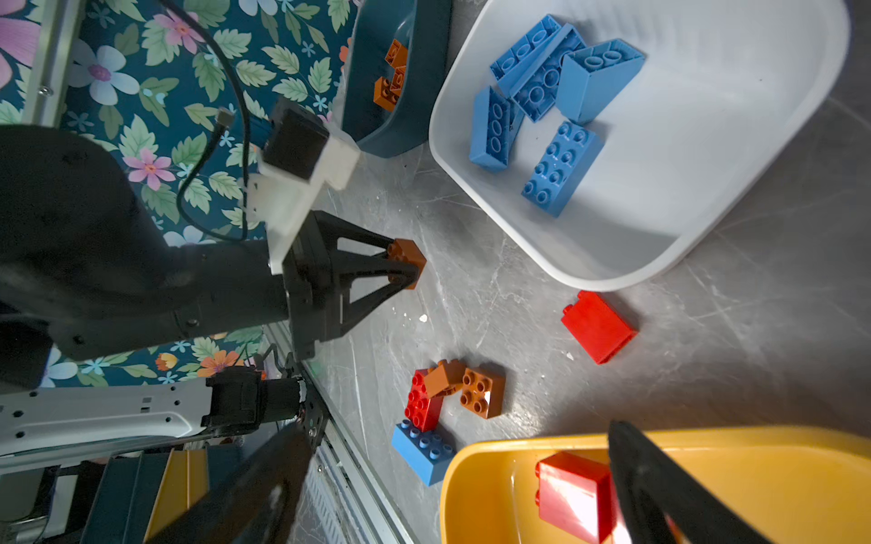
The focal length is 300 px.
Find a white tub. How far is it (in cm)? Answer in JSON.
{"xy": [742, 66], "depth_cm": 18.0}
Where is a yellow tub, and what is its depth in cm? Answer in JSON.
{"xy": [790, 477], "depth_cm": 14.8}
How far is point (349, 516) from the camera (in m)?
0.391
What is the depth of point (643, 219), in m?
0.212
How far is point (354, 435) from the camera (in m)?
0.420
